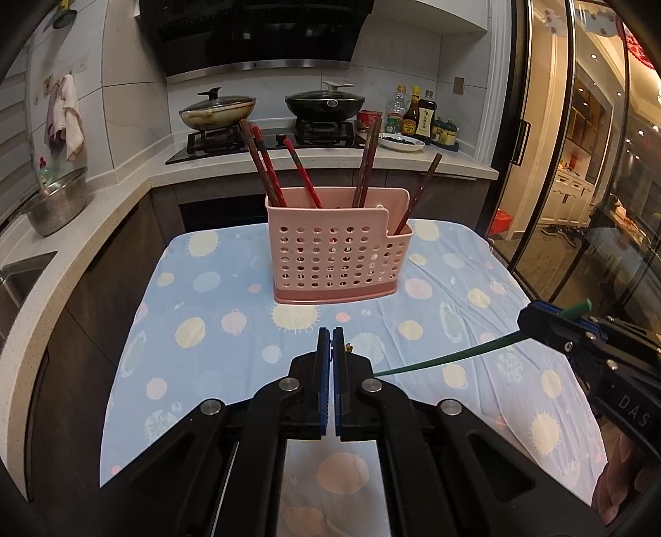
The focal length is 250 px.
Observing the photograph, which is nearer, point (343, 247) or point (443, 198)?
point (343, 247)

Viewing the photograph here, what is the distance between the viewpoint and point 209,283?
0.366 meters

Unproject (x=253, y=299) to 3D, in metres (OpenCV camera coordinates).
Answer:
(-0.111, 0.045, 0.350)

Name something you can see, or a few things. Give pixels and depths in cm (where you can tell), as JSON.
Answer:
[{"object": "blue spotted cloth", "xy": [206, 331], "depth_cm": 29.9}, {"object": "thin green plastic utensil", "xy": [450, 357]}]

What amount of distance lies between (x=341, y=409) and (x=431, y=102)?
4.029 feet

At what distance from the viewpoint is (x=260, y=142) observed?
0.264 m

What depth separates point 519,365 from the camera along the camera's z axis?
0.274m

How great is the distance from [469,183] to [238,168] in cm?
86.6

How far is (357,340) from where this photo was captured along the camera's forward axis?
1.021ft

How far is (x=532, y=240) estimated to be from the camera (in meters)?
2.121

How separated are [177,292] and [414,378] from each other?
35.9 cm

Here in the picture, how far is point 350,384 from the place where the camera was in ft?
0.270

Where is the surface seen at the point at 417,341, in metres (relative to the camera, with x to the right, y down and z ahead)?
(0.115, 0.097, 0.312)

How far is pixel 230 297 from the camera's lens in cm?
34.7

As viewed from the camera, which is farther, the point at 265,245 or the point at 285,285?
the point at 265,245

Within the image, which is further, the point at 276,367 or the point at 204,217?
the point at 204,217

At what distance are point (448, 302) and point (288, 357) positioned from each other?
10.06 inches

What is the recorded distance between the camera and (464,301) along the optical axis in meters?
0.371
